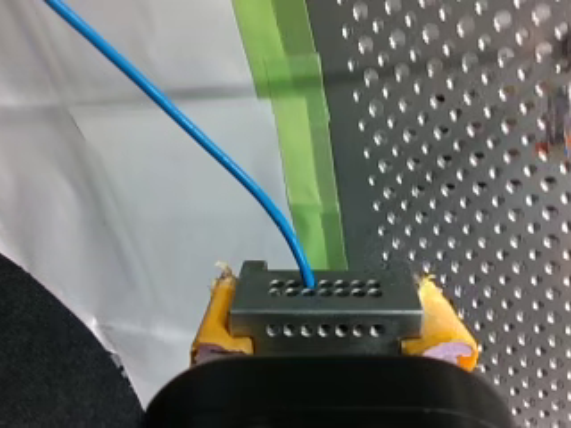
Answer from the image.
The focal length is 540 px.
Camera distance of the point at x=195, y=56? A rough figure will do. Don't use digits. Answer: Thirty-nine centimetres
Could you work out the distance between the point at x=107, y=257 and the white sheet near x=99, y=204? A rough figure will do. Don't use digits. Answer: Seven centimetres
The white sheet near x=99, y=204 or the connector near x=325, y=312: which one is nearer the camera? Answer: The connector
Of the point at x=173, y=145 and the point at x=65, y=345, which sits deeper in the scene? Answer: The point at x=65, y=345
